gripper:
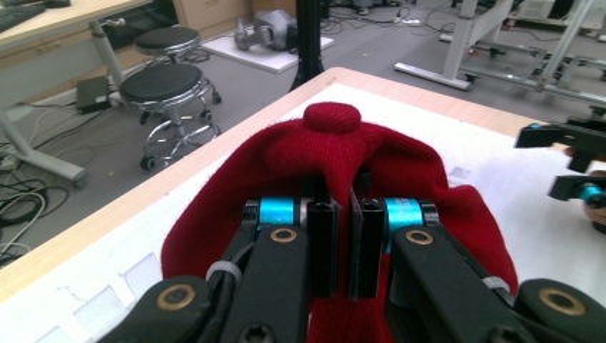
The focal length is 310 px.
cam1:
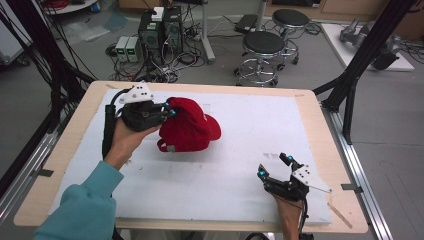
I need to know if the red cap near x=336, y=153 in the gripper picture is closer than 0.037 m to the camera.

No.

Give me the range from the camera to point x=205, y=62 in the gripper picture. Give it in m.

2.36

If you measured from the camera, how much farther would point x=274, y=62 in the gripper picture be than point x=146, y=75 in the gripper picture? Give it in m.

0.97

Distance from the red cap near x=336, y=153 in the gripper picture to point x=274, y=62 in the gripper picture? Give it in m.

2.26

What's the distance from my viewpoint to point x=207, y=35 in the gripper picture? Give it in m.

2.70

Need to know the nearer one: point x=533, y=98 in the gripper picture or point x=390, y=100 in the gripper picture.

point x=390, y=100 in the gripper picture

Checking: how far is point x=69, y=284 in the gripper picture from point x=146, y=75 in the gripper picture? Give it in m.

1.10

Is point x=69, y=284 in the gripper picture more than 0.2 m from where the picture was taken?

Yes.

